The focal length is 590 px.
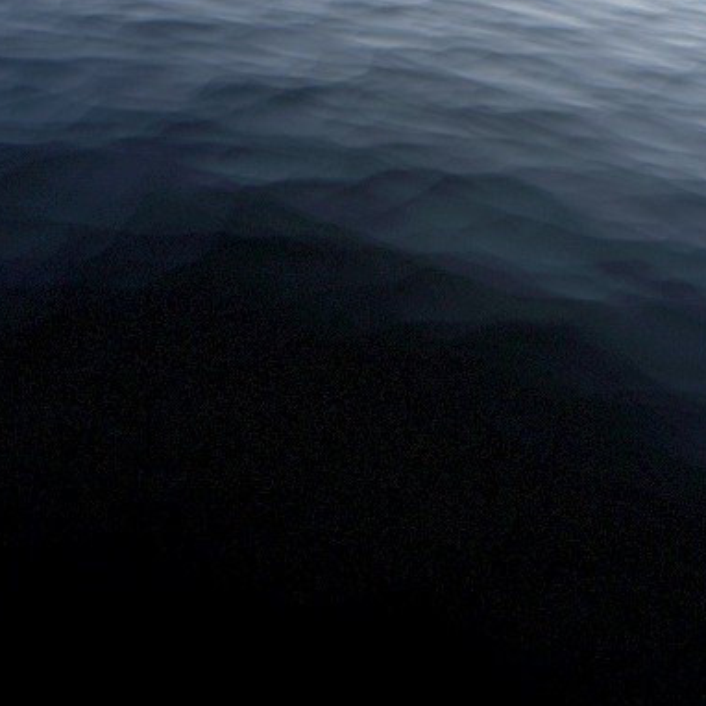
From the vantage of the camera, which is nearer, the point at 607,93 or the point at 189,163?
the point at 189,163

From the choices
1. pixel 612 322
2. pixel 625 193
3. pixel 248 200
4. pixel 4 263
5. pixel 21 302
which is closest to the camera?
pixel 21 302

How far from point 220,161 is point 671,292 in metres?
16.5

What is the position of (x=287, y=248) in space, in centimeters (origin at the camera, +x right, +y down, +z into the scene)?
(-204, -310, 1899)

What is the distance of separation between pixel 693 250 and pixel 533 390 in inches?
482

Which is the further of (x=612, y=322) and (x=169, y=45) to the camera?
(x=169, y=45)

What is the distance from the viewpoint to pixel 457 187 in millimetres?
24442

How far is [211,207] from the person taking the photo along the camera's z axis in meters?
20.2

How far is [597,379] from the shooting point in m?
16.2

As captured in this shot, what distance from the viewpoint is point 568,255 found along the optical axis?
21501 mm

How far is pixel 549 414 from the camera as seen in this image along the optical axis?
14854 mm

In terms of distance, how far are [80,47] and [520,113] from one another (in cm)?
2146

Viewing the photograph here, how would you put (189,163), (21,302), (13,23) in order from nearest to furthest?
(21,302) < (189,163) < (13,23)

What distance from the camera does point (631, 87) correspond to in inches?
1552

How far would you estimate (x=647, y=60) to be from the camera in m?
45.6

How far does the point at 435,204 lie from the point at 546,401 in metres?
10.4

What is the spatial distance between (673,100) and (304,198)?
93.9ft

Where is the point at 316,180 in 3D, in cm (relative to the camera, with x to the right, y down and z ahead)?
(-134, -615, 2295)

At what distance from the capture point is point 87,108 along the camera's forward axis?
24880 mm

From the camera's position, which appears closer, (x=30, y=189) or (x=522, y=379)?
(x=522, y=379)

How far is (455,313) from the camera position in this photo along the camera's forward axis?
17.6 meters

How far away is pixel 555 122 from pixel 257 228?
19.7m

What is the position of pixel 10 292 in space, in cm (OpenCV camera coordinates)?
(-871, -144, 1529)
